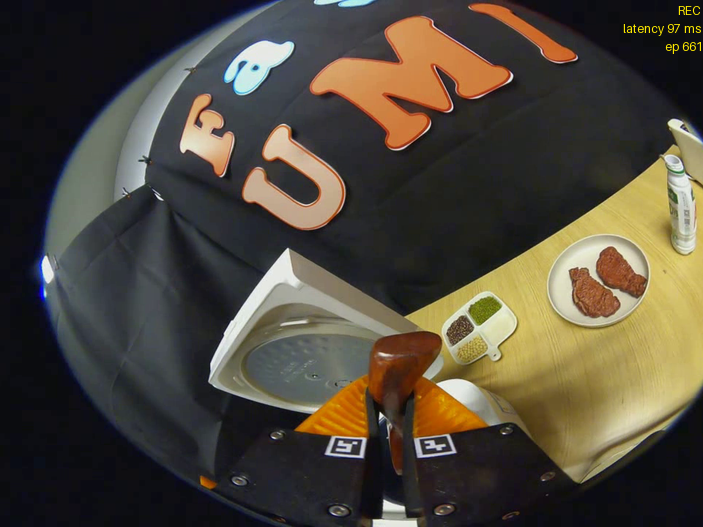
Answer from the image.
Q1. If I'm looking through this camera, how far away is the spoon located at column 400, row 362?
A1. 8.8 cm

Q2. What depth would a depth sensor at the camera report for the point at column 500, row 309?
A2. 41.7 cm

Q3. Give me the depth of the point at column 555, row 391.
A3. 19.7 cm

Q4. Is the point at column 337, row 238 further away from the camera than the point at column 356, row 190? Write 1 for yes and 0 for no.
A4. 1

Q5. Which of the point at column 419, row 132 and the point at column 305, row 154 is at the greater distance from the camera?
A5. The point at column 305, row 154

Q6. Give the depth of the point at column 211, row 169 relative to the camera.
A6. 62.2 cm

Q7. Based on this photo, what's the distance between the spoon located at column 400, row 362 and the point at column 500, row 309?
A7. 44.6 cm

